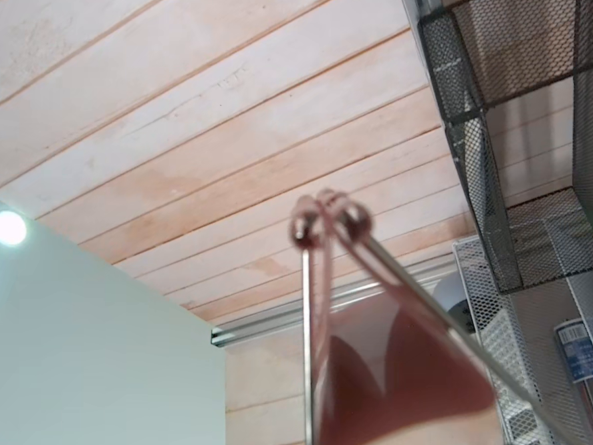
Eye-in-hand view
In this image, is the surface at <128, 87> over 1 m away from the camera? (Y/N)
N

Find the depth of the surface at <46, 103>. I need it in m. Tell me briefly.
Approximately 0.498 m.

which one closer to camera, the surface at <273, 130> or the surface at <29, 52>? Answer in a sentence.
The surface at <29, 52> sits closer.

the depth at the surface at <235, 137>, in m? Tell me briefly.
About 0.550 m from the camera.

